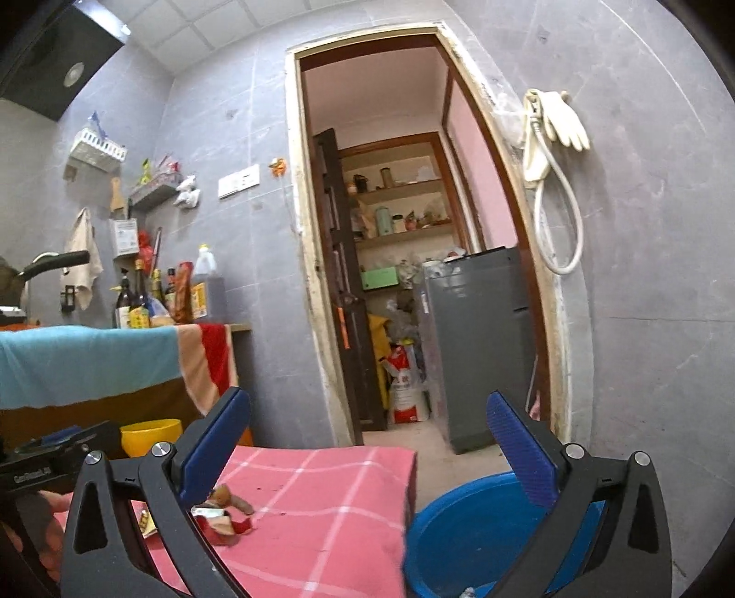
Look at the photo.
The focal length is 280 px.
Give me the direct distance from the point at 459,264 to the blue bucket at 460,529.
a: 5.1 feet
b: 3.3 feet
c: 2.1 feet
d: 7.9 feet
b

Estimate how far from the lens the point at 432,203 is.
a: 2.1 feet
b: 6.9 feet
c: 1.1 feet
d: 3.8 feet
b

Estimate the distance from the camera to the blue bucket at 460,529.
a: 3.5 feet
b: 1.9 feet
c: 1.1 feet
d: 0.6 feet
c

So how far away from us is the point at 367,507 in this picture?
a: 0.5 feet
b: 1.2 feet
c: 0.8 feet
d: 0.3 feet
c

